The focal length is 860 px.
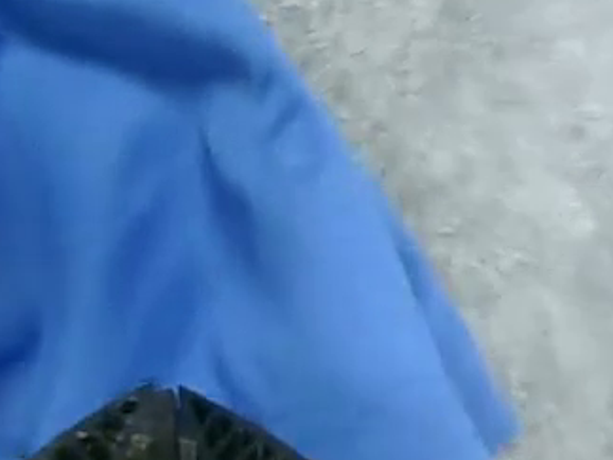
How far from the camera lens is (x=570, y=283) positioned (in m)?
0.206

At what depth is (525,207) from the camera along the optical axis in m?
0.201

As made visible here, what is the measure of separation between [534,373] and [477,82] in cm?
6.9

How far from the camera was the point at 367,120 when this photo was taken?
7.53 inches

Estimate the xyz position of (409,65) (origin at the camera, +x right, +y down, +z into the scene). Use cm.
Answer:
(2.2, -3.5, 19.1)

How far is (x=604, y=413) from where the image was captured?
0.696 ft

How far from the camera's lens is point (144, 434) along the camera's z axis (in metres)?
0.118

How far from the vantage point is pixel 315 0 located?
0.610ft

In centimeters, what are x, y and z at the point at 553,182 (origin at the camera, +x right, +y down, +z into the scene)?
(5.5, -1.0, 20.1)

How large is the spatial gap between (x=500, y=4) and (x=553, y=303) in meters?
0.068

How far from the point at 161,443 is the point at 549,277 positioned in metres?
0.115

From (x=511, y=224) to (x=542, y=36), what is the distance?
0.041 meters

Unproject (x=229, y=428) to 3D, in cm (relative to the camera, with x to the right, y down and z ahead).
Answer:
(-1.1, 2.8, 12.1)

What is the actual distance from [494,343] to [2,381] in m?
0.111

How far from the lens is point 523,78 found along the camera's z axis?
7.73 inches

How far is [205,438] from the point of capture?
0.389ft

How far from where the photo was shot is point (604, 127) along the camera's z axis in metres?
0.202

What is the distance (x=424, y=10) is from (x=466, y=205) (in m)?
0.043
